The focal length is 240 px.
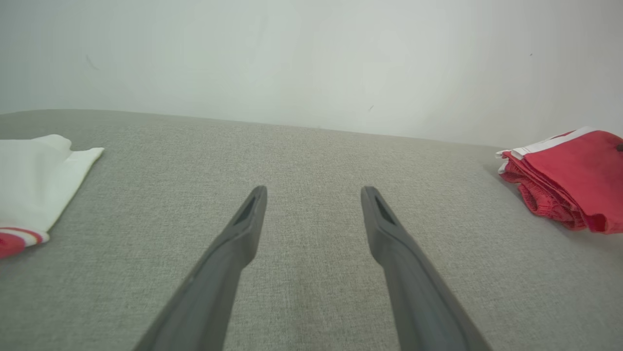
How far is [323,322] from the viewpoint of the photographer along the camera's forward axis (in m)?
0.146

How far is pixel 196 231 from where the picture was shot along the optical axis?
17.9cm

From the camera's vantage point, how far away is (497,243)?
22.9cm

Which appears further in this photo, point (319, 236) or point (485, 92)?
point (485, 92)

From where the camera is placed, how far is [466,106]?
24.00 inches

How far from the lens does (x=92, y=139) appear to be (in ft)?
0.852

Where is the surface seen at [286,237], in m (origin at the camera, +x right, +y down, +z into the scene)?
(-0.018, 0.055, 0.189)

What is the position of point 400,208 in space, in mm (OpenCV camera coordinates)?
(94, 42, 242)

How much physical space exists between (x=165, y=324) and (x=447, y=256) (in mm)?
218

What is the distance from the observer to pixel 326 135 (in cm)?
37.9

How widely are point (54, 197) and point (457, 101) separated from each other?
0.740 meters

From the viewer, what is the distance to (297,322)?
0.143 m

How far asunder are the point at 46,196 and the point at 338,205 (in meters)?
0.239

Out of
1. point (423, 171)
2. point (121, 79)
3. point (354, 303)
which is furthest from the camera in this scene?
point (121, 79)

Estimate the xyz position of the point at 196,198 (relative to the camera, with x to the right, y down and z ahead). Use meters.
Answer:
(-0.098, 0.026, 0.207)

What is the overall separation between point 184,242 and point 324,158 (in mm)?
182

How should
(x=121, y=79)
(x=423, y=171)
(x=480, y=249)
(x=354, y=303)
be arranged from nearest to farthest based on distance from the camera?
(x=354, y=303), (x=480, y=249), (x=423, y=171), (x=121, y=79)

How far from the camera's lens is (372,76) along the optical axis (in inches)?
20.69

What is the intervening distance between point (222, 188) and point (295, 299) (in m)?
0.119

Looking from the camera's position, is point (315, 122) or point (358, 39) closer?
point (358, 39)

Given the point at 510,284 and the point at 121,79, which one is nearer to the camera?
the point at 510,284

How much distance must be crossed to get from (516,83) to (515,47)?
0.328 ft

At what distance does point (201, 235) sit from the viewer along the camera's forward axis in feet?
0.580
